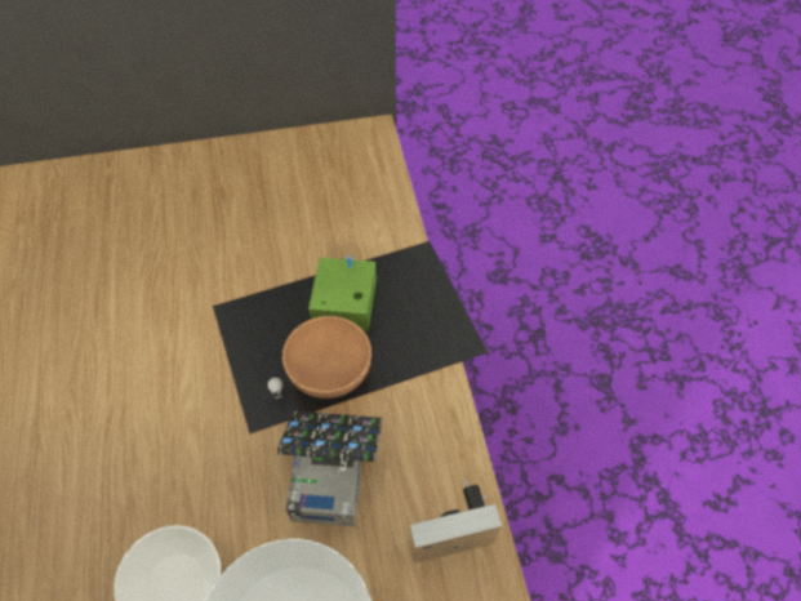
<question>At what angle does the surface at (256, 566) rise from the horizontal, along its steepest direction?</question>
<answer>78 degrees</answer>
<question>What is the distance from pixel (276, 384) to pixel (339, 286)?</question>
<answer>21 centimetres</answer>
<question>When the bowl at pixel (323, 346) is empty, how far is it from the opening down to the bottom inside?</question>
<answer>6 centimetres</answer>
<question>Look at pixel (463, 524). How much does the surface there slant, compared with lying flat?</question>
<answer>0 degrees</answer>
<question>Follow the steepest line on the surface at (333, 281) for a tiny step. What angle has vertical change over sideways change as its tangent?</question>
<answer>0 degrees</answer>
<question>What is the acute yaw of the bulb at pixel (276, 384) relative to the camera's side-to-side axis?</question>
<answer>73 degrees</answer>
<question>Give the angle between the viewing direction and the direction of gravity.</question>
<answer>35 degrees</answer>
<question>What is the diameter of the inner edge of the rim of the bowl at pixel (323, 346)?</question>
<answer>14 centimetres</answer>
